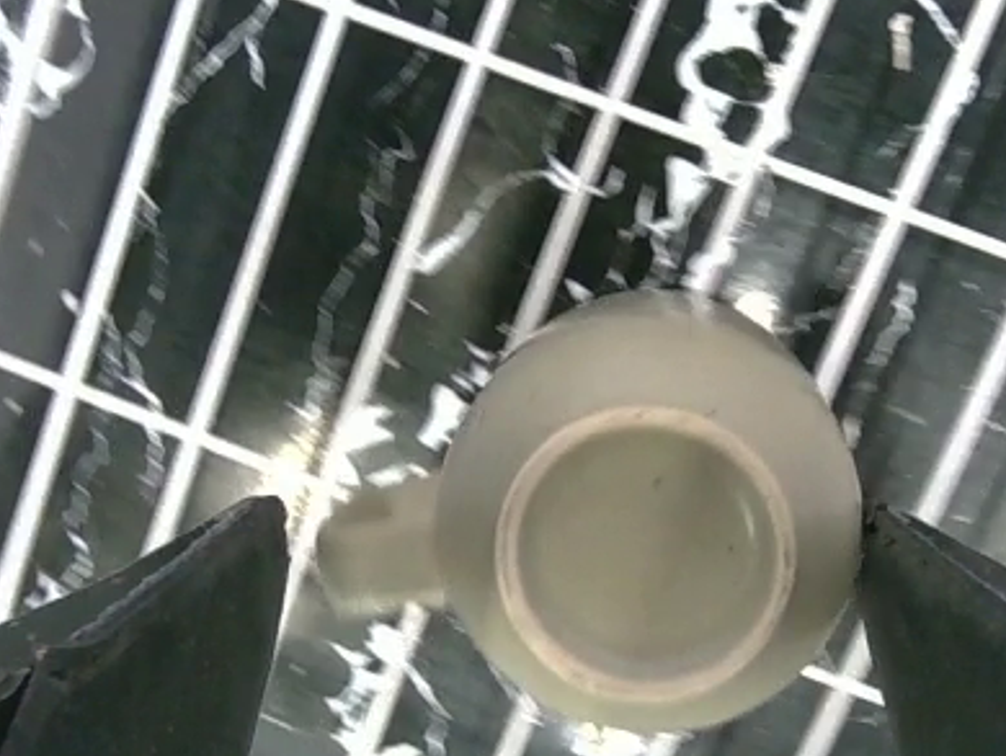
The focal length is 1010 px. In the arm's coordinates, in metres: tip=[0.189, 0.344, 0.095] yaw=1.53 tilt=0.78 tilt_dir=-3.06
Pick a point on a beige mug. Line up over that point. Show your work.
Beige mug: pixel (651, 522)
Going straight down, the gripper lands at: (565, 534)
Error right in the image ≈ 0.014 m
Error up in the image ≈ 0.005 m
Image right, in the arm's axes = (cos(yaw), sin(yaw)) = (cos(1.53), sin(1.53)) = (0.041, 0.999)
Image up, in the arm's axes = (-sin(yaw), cos(yaw)) = (-0.999, 0.041)
Move = error right × image right + error up × image up = 0.014 × (0.041, 0.999) + 0.005 × (-0.999, 0.041) = (-0.004, 0.014) m
Goal = tip + move = (0.189, 0.344) + (-0.004, 0.014) = (0.185, 0.358) m
Length of the move = √((-0.004)² + 0.014²) = 0.015 m
Lined up before moving (within 0.02 m)? 0.015 < 0.02, so yes
